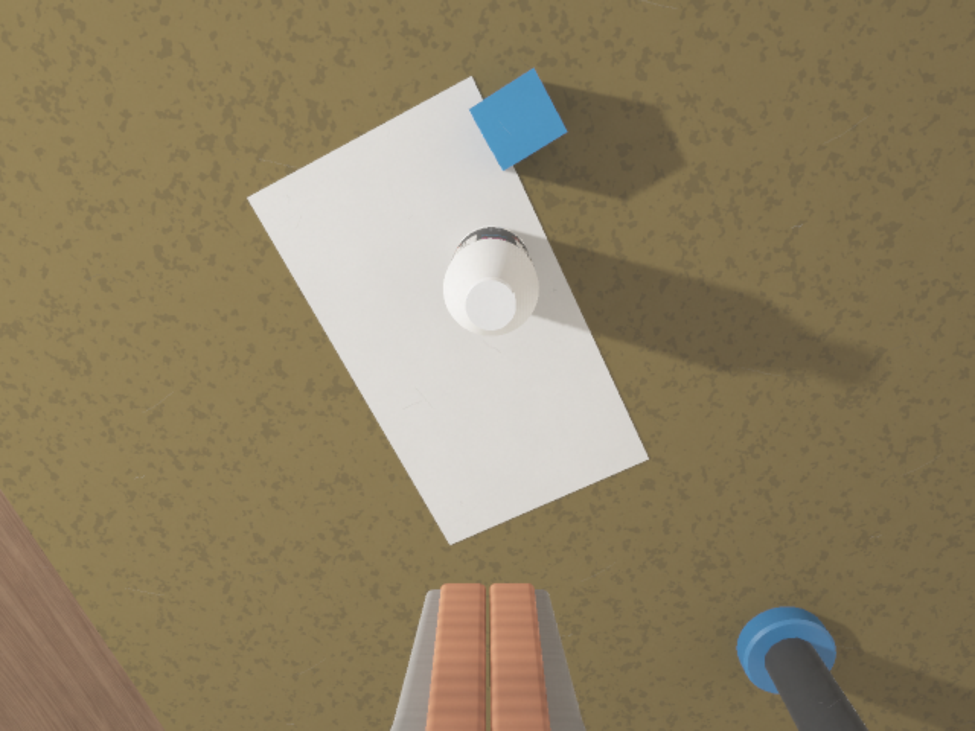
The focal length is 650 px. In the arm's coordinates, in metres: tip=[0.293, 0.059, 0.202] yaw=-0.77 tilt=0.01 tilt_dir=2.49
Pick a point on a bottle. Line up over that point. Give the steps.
Bottle: pixel (491, 291)
Going straight down, the gripper lands at: (492, 297)
Error right in the image ≈ -0.001 m
Error up in the image ≈ 0.004 m
Image right, in the arm's axes = (cos(yaw), sin(yaw)) = (cos(-0.77), sin(-0.77)) = (0.718, -0.696)
Image up, in the arm's axes = (-sin(yaw), cos(yaw)) = (0.696, 0.718)
Move = error right · image right + error up · image up = -0.001 · (0.718, -0.696) + 0.004 · (0.696, 0.718) = (0.002, 0.004) m
Goal = tip + move = (0.293, 0.059) + (0.002, 0.004) = (0.295, 0.063) m
Distance to move = √(0.002² + 0.004²) = 0.004 m
Lined up to begin with (within 0.02 m)? 0.004 < 0.02, so yes
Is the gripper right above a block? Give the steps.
Block: pixel (518, 119)
Going straight down, the gripper lands at: (492, 297)
Error right in the image ≈ 0.019 m
Error up in the image ≈ 0.106 m
Image right, in the arm's axes = (cos(yaw), sin(yaw)) = (cos(-0.77), sin(-0.77)) = (0.718, -0.696)
Image up, in the arm's axes = (-sin(yaw), cos(yaw)) = (0.696, 0.718)
Move = error right · image right + error up · image up = 0.019 · (0.718, -0.696) + 0.106 · (0.696, 0.718) = (0.087, 0.063) m
Goal = tip + move = (0.293, 0.059) + (0.087, 0.063) = (0.380, 0.122) m
Distance to move = √(0.087² + 0.063²) = 0.107 m
Lined up (within 0.02 m)? 0.107 ≥ 0.02, so no
